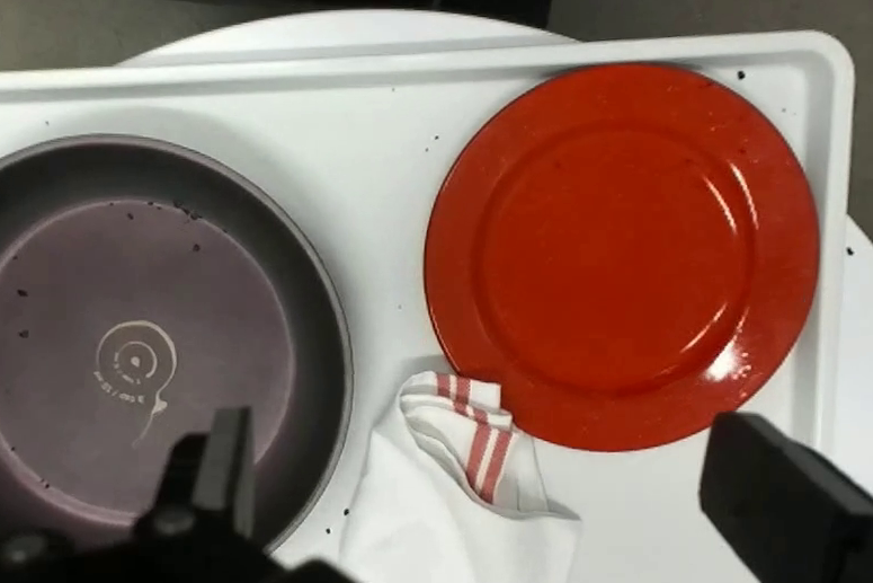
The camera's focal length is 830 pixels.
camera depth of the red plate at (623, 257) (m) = 0.568
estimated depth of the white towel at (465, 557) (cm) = 60.8
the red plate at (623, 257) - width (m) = 0.260
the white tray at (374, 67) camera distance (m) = 0.545
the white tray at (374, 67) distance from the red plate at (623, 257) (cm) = 21.3
